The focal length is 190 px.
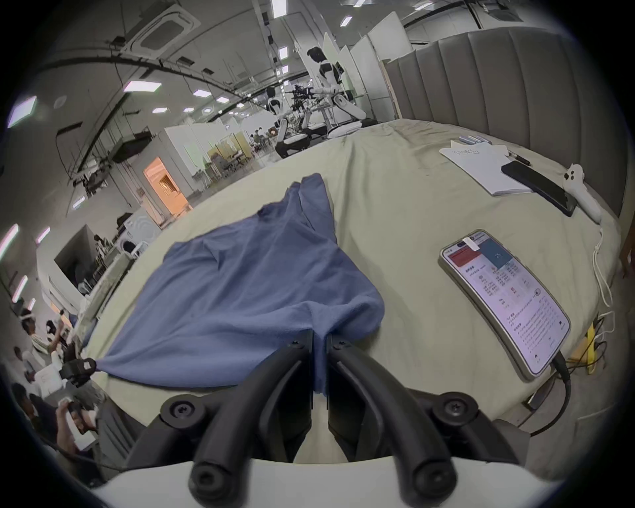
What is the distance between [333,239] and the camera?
0.794ft

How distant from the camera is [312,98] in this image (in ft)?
6.77

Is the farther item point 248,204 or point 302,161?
point 302,161

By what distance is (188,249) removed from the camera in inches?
16.88

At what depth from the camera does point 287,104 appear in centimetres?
299.5

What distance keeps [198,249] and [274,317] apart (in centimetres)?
35.7

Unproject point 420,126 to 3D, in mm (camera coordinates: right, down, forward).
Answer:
(409, -506, 558)

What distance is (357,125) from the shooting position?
6.619 feet

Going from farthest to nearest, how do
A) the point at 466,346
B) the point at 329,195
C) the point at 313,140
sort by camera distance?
the point at 313,140 > the point at 329,195 > the point at 466,346

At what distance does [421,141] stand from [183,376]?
0.68 m

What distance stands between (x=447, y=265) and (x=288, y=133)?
14.956 feet

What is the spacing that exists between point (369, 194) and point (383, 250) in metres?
0.14

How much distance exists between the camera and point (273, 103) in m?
2.82

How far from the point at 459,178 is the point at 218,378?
16.57 inches

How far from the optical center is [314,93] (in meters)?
1.71

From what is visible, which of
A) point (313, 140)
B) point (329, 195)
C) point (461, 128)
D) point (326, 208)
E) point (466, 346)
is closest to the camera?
point (466, 346)

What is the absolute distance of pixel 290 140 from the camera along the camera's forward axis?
3346 millimetres

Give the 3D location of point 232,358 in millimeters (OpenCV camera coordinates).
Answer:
(-70, 85, 129)

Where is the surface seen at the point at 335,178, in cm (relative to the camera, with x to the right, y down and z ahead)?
(4.1, -17.8, 41.6)

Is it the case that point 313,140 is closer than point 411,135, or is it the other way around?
point 411,135

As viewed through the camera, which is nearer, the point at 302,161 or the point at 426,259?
the point at 426,259

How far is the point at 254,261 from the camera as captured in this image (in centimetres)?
24.0

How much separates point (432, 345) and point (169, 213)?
8.97 m
